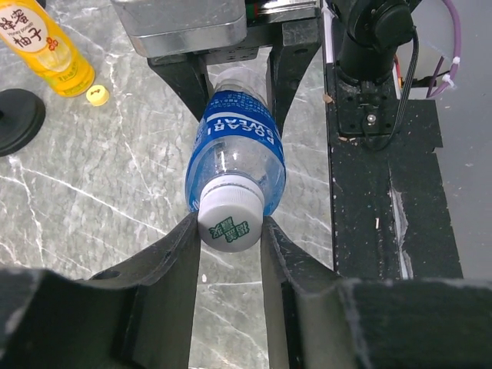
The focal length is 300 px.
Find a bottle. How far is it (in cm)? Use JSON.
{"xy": [234, 184], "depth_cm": 13.3}
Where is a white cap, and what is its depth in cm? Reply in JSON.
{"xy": [231, 199], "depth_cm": 12.7}
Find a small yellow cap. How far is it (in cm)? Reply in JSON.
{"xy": [98, 95], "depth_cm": 43.4}
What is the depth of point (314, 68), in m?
0.409
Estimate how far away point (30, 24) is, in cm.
35.5
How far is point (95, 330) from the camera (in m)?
0.050
